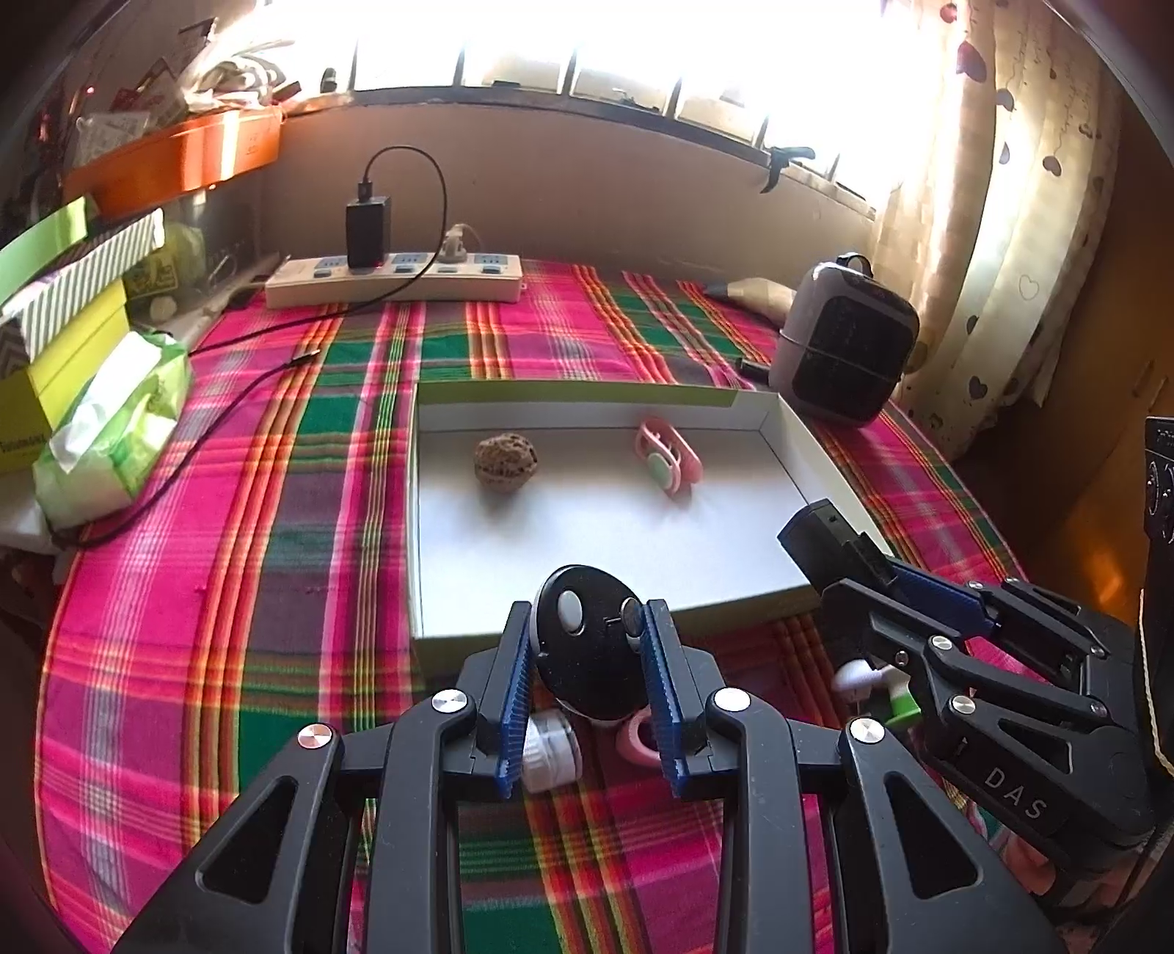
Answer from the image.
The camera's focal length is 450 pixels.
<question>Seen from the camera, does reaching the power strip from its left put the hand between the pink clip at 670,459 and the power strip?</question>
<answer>no</answer>
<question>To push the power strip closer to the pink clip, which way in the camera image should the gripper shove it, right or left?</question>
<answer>right</answer>
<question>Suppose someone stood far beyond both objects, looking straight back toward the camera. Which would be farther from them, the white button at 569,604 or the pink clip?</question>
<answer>the white button</answer>
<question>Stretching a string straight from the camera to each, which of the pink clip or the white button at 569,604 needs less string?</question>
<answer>the white button</answer>
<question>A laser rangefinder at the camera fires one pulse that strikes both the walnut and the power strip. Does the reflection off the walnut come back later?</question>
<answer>no</answer>
